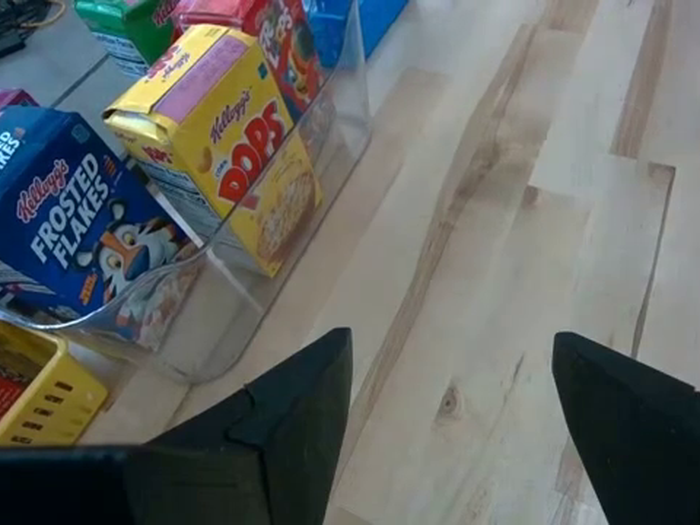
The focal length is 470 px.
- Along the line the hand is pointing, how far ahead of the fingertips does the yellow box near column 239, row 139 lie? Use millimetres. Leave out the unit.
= 147
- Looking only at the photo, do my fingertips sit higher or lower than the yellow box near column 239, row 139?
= lower
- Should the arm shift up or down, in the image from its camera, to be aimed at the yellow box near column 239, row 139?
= up
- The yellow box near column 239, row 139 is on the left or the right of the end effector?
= left
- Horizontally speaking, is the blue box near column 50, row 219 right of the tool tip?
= no
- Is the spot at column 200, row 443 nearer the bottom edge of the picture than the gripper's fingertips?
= yes
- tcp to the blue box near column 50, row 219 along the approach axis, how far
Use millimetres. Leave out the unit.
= 107
